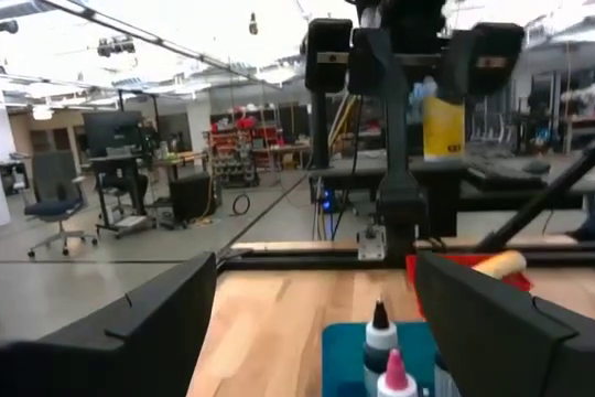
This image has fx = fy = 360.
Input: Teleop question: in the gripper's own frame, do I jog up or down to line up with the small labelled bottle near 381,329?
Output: down
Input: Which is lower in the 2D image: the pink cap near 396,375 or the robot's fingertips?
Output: the pink cap near 396,375
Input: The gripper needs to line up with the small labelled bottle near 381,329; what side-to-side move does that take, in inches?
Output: 3.0 inches to the right
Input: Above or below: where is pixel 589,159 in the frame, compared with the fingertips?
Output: above
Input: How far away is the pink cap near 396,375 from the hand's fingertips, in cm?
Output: 17.9 centimetres
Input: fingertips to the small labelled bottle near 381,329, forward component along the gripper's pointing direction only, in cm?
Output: 16.3 centimetres
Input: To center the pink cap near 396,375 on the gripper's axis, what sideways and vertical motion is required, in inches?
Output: 2.6 inches to the right; 5.5 inches down
